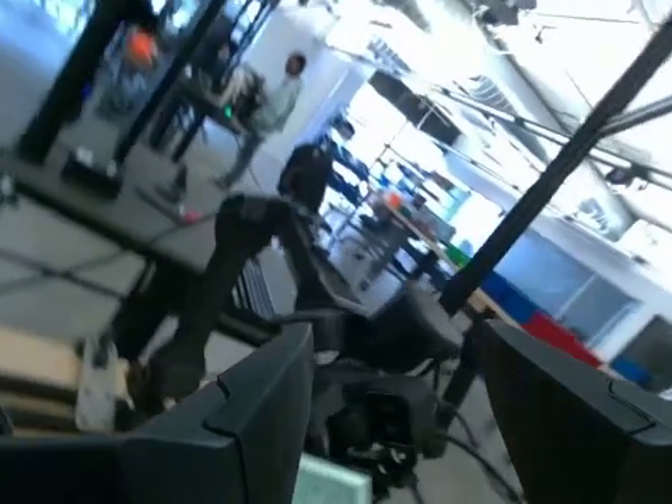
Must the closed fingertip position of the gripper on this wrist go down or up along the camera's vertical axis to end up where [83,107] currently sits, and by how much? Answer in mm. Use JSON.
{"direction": "up", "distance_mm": 310}

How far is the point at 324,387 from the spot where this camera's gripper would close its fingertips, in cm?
25.2

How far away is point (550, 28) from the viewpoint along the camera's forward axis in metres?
3.69

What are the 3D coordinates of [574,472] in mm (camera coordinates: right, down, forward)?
(36, 33, 66)

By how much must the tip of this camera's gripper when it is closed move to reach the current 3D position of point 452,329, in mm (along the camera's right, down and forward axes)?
(94, 52, 308)

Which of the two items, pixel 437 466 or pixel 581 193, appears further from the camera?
pixel 581 193

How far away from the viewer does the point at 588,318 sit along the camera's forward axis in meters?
4.36

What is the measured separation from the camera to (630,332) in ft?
13.52

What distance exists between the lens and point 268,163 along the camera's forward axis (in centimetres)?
464.3

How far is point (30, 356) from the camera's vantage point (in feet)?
2.30

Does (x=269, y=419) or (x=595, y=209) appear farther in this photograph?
(x=595, y=209)

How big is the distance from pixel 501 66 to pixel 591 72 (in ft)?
3.14

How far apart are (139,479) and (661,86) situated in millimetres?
4072

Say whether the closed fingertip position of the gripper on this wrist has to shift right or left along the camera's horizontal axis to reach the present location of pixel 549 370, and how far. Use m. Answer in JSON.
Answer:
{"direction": "right", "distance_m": 0.022}

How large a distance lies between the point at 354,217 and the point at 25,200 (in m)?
4.29

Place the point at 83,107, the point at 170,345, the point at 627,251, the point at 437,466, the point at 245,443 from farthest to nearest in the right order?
the point at 627,251, the point at 437,466, the point at 83,107, the point at 170,345, the point at 245,443

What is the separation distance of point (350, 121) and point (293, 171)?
3.801 ft

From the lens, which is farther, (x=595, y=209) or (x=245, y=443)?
(x=595, y=209)

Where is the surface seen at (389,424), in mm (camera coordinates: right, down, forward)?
(43, 138, 358)

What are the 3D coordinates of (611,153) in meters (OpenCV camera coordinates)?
(1.963, -0.704, 3.145)

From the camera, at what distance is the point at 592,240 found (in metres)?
4.53

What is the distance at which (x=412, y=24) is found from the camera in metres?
4.50

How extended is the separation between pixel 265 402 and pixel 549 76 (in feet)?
16.22

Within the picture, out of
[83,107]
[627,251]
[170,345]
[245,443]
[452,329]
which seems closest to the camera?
[245,443]

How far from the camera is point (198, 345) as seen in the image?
0.68 metres

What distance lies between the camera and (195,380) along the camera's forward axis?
69.3 cm

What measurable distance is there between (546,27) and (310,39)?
7.083ft
